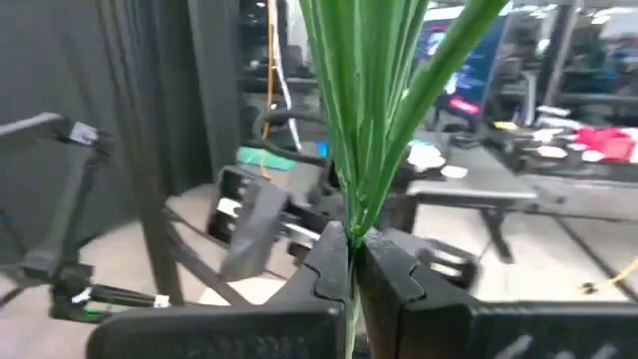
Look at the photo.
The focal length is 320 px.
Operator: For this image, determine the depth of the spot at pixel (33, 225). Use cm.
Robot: The depth is 199.4 centimetres.
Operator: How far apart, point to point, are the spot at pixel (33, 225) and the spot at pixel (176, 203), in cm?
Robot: Around 97.6 centimetres.
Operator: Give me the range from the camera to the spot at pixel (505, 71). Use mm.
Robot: It's 3232 millimetres away.
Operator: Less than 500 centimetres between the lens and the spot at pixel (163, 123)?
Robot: Yes.
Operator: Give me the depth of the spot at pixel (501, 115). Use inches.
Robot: It's 120.5 inches away.
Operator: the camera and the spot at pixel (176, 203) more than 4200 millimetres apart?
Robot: No.
